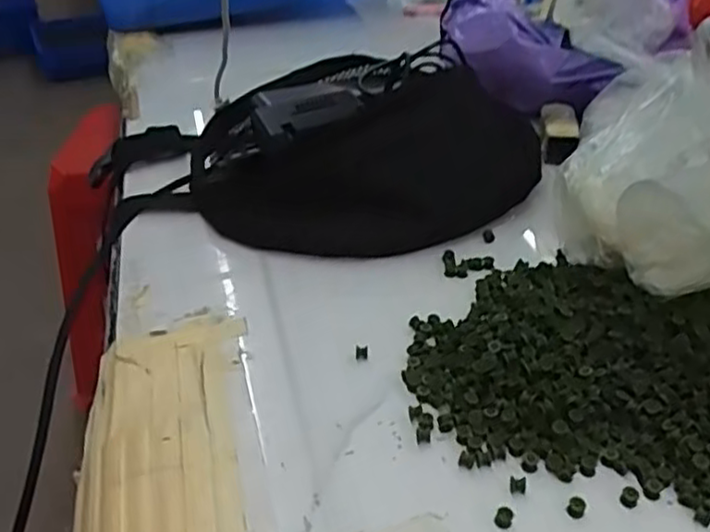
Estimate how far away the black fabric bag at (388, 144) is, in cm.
49.3
